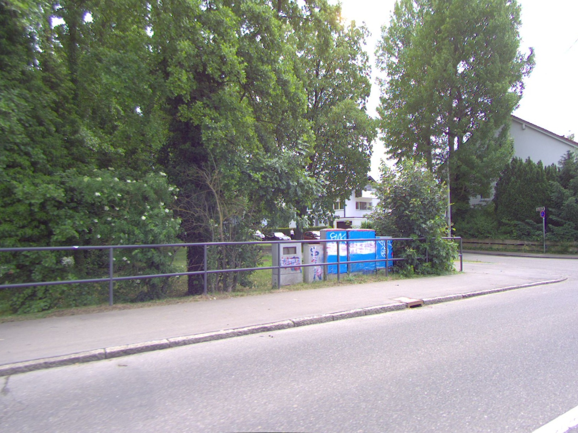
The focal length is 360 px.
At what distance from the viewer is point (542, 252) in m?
22.2

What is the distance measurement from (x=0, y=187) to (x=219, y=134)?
14.2 ft

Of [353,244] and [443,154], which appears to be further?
[443,154]

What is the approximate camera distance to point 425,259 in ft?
38.1

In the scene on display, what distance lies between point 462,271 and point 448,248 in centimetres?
90

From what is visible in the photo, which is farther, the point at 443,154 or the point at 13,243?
the point at 443,154

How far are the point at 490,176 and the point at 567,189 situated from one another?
6.14 m

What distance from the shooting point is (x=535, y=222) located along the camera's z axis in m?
24.5

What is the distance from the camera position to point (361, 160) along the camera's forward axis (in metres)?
30.6

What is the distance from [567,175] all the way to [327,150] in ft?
55.4

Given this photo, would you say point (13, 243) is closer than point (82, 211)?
Yes

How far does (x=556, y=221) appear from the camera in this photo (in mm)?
23204

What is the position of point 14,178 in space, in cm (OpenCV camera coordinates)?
(-515, -69, 645)

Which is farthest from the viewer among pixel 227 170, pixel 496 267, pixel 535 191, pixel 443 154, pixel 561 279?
pixel 443 154

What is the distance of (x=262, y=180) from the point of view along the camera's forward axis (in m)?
8.79

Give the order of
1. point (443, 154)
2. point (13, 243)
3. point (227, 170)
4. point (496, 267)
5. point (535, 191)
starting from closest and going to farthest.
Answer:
1. point (13, 243)
2. point (227, 170)
3. point (496, 267)
4. point (535, 191)
5. point (443, 154)

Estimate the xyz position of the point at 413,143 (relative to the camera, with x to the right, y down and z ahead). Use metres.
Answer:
(13.32, -7.56, 38.79)

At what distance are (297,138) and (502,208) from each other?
73.2ft

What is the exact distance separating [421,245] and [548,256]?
38.3 ft

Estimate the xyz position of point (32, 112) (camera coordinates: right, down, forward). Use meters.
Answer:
(-5.17, -2.02, 6.94)

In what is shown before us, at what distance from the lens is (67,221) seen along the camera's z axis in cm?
661

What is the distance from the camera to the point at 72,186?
24.8ft

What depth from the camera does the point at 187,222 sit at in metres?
8.49
